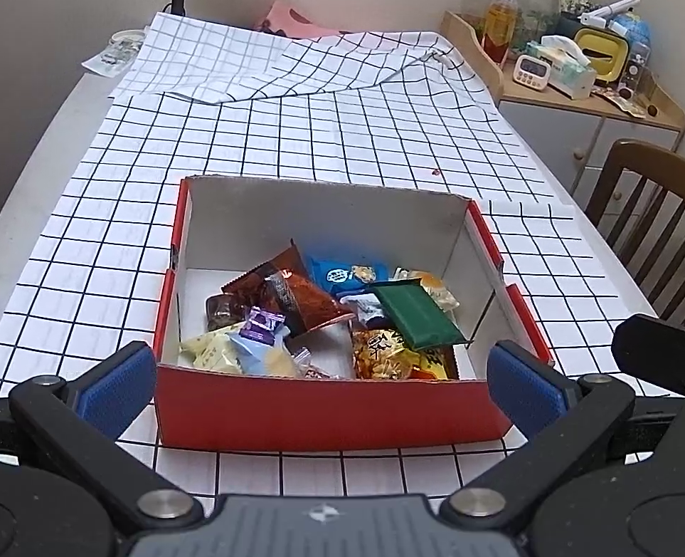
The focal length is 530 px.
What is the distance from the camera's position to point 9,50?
3.307 ft

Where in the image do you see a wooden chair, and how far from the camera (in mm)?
(684,215), 1013 mm

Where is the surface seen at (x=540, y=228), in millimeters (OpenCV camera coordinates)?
(269, -63, 689)

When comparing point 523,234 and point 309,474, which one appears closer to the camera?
point 309,474

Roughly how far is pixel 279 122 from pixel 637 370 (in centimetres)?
71.7

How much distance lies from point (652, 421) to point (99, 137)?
0.734 metres

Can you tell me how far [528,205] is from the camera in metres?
0.710

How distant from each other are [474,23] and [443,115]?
1.221 feet

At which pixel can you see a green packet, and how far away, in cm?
(417, 315), 42.4 cm

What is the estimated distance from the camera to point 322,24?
1143 mm

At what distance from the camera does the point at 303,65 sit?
952 mm

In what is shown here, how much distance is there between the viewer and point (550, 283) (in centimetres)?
60.6

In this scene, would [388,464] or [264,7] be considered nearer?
[388,464]

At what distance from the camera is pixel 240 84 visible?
82.4 centimetres

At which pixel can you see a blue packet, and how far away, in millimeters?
[346,272], 502 millimeters

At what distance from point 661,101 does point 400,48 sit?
73.7 centimetres

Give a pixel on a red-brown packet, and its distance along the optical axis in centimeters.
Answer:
[307,300], 45.0 centimeters

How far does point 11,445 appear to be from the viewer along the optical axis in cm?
8.4

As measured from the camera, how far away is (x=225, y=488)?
36.3 centimetres

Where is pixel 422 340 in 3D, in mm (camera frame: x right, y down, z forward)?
(61, 47, 399)

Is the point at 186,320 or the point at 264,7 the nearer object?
the point at 186,320

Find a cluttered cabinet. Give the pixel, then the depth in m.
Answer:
[563,65], 1.030 m
